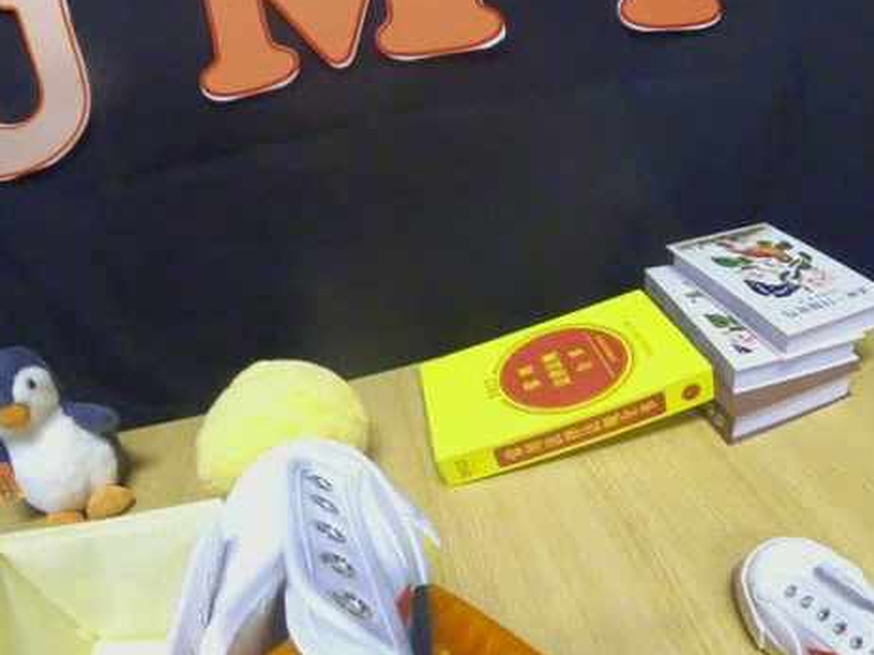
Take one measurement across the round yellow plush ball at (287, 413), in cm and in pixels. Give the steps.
True size ≈ 15.1 cm
Edge pixels: (196, 442), (355, 393)
Size in the image = √((355 - 196)² + (442 - 393)²) = 166 px
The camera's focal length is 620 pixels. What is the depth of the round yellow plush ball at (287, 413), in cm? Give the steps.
Distance = focal length · true size / size in the image = 620 · 15.1 / 166 = 56.4 cm
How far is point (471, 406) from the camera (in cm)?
57.8
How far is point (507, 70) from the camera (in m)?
0.667
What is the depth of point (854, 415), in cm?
48.3
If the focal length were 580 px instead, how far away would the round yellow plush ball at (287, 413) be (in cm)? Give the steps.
Distance = focal length · true size / size in the image = 580 · 15.1 / 166 = 52.8 cm
